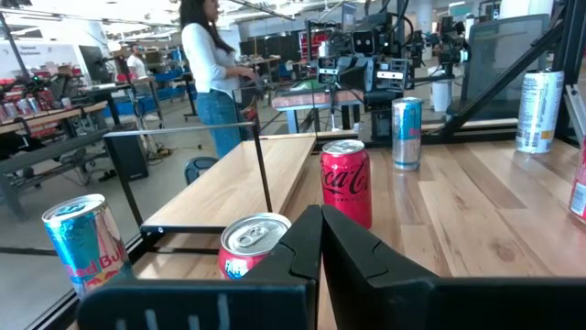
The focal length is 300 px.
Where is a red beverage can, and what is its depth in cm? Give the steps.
Location: (251, 236)
Edge pixels: (220, 268), (274, 213)
Size in pixels = √((274 − 220)² + (268 − 213)²) = 77 px
True size ≈ 5.9 cm
Depth = focal length × true size ÷ size in pixels = 300 × 5.9 ÷ 77 = 23.0 cm
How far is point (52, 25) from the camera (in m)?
3.921
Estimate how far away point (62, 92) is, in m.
3.076
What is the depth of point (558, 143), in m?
0.612
